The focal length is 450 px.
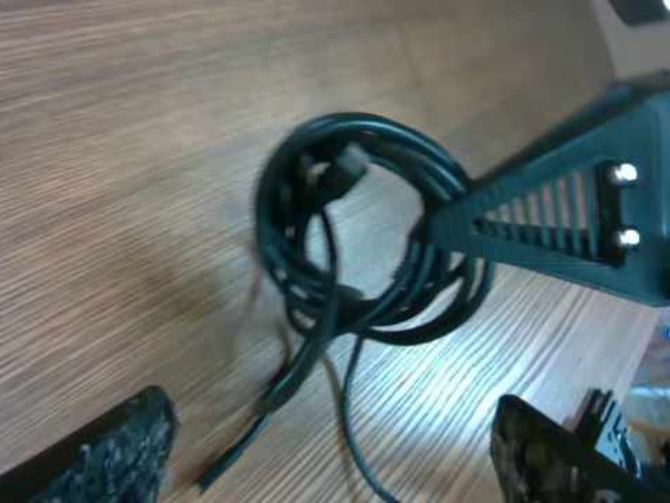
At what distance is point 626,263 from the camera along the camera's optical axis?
0.141 m

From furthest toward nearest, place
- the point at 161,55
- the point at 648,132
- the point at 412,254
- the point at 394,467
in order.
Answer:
the point at 394,467 > the point at 161,55 > the point at 412,254 > the point at 648,132

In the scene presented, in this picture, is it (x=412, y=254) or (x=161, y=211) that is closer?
(x=412, y=254)

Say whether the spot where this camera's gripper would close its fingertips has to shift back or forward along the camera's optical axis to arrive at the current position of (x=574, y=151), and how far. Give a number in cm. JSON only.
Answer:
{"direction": "forward", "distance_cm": 4.3}

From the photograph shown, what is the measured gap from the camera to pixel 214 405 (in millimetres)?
250

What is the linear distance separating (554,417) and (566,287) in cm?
14.2

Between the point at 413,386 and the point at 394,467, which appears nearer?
the point at 394,467

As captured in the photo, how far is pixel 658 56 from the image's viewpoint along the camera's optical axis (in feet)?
2.110

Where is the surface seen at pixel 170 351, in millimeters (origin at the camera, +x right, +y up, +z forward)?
(-87, -53, 240)

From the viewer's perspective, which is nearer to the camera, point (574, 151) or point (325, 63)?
point (574, 151)

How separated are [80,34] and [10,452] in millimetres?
203

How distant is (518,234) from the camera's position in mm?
160

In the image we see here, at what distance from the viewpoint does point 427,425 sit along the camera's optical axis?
13.63 inches

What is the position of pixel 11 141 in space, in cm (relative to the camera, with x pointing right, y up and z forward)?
(-15.0, 5.1, 21.0)

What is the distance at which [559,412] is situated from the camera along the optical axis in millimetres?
463

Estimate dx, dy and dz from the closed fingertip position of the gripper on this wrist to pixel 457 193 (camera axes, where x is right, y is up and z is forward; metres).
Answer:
(0.046, 0.056, 0.076)

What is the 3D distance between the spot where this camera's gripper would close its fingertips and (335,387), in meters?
0.212

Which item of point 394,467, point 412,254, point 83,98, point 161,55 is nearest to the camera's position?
point 412,254

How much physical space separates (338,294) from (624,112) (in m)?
0.127

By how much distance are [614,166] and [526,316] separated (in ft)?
1.125

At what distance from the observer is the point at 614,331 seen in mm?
565

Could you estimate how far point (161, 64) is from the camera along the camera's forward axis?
25.8 centimetres

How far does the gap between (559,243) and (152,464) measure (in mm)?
137

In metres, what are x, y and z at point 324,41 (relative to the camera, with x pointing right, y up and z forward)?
(-0.008, 0.155, 0.334)

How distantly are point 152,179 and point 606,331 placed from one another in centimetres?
54.6

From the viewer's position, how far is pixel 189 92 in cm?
26.6

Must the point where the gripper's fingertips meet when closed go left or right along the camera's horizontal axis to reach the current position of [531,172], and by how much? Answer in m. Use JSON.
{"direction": "right", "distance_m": 0.064}
